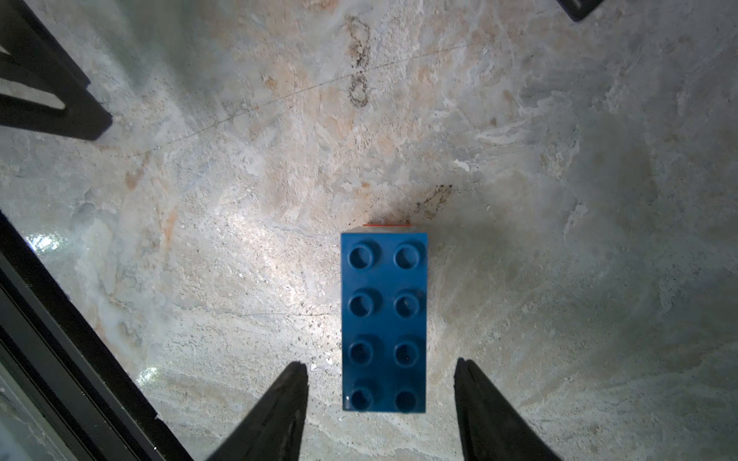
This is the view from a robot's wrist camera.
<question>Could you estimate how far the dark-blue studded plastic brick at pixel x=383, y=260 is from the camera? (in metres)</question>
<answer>0.102 m</answer>
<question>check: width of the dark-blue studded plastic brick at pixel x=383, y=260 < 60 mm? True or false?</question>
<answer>True</answer>
